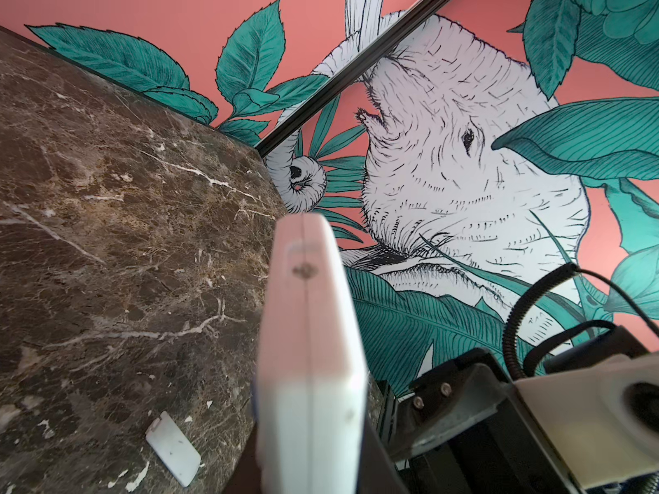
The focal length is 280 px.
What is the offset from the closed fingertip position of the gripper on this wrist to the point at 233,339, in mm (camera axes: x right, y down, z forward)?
(-123, 68, 275)

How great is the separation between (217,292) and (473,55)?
0.757 metres

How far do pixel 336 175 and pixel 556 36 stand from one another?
555 millimetres

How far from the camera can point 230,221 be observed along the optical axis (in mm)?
499

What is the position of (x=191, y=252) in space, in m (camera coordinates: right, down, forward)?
(-0.195, 0.006, 0.377)

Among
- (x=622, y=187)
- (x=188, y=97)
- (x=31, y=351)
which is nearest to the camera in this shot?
(x=31, y=351)

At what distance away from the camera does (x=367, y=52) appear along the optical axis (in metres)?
0.729

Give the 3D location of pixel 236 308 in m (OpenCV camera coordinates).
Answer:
(-0.139, 0.085, 0.402)

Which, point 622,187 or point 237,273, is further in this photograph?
point 622,187

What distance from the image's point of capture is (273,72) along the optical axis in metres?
0.625

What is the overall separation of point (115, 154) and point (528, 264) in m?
0.815

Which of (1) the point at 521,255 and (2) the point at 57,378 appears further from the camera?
(1) the point at 521,255

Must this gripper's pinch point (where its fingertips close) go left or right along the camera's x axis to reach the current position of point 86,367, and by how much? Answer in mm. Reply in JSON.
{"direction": "left", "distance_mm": 192}

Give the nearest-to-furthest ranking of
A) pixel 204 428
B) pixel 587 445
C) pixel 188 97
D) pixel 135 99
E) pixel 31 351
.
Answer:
pixel 587 445 < pixel 31 351 < pixel 204 428 < pixel 135 99 < pixel 188 97

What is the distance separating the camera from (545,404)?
0.163 meters

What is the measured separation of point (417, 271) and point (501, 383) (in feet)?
1.927

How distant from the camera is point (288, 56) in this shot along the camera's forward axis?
0.609 m

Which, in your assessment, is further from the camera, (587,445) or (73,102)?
(73,102)

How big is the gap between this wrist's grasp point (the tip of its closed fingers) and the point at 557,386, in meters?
0.145

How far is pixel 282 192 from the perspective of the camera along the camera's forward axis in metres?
0.851

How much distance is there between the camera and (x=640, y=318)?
61.9 cm

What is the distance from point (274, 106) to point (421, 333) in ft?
2.239

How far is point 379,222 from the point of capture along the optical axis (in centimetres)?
76.6

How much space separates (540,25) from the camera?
2.070 feet

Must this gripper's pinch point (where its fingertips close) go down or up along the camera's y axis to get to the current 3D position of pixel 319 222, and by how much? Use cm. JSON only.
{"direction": "up", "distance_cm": 5.4}

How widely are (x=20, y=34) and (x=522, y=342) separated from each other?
1029mm

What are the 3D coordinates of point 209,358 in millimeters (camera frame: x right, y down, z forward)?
(-144, 124, 324)
